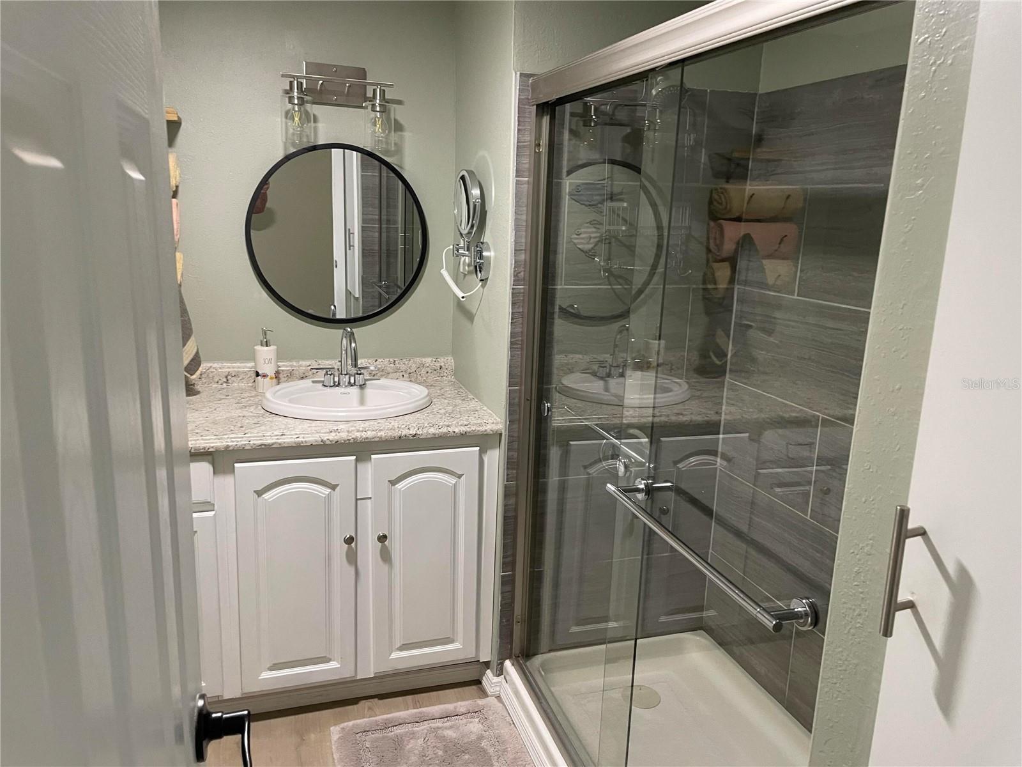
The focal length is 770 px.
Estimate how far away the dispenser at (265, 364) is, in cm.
259.1
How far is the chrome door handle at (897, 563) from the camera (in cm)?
75.3
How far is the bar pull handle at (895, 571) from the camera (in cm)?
75.3
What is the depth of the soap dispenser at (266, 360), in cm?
259.1
